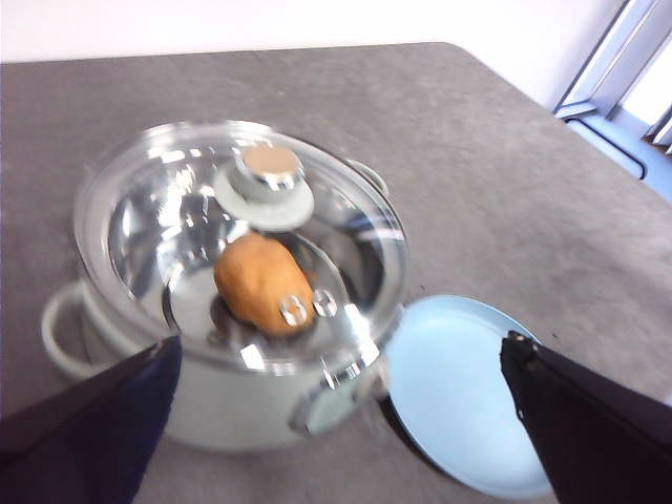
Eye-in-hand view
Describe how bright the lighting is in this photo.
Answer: The scene is brightly lit, with shiny reflections on the metal and glass surfaces.
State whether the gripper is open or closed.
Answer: The gripper is open, with its two dark fingers spread wide apart.
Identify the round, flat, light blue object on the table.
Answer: It is a light blue plate.
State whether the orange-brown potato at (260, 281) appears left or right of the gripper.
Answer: left
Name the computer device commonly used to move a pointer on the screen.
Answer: A mouse
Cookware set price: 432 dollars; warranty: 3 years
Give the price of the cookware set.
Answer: 432 dollars
